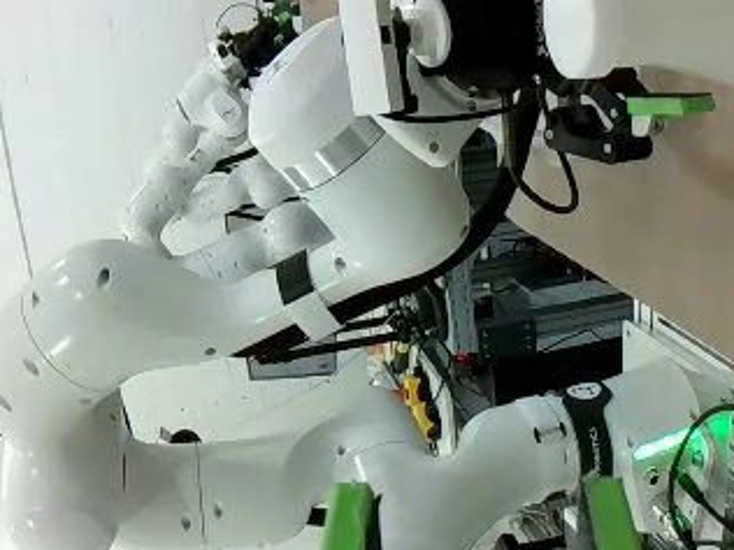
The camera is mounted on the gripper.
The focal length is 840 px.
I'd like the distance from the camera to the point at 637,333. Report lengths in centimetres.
96 centimetres
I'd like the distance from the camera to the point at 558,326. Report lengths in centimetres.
222 centimetres
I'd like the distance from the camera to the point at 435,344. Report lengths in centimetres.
214 centimetres
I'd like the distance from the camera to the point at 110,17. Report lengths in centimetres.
383 centimetres
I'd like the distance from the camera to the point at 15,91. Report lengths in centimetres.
380 centimetres
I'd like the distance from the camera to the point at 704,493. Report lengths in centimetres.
82 centimetres
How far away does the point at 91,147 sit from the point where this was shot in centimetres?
398 centimetres
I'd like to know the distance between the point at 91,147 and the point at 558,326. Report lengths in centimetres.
268 centimetres
